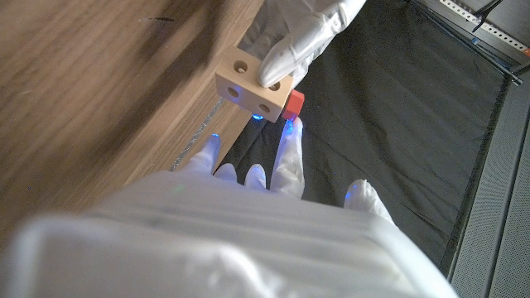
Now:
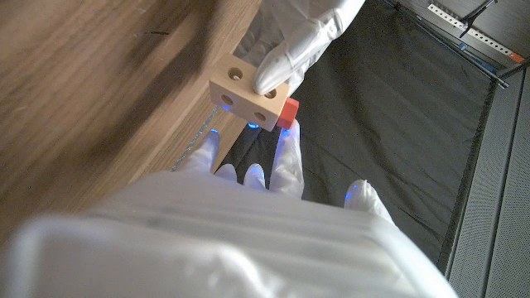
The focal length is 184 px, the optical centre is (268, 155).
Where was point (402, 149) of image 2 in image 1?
[408, 146]
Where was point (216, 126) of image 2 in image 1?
[220, 119]
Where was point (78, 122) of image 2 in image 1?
[82, 108]
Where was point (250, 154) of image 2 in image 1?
[253, 149]
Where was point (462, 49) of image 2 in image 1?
[475, 44]
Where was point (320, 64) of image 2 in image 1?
[327, 59]
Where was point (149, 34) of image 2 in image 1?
[154, 20]
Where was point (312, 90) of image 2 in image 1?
[318, 85]
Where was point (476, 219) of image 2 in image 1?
[483, 219]
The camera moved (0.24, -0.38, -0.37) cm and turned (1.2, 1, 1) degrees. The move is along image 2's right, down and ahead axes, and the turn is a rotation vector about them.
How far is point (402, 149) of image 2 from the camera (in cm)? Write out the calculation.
Match in image 1: (408, 146)
Lens distortion: small
Without the rotation = (408, 146) rotated by (-1.2, -1, -1) degrees = (403, 148)
Parallax in x = 403 - 402 = 1 px, too small to triangulate
Depth ≈ 71.3 cm
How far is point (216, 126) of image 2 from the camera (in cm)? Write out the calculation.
Match in image 1: (220, 119)
Lens distortion: small
Without the rotation = (220, 119) rotated by (-1.2, -1, -1) degrees = (216, 124)
Parallax in y = 124 - 126 = -2 px, too small to triangulate
Depth ≈ 41.9 cm
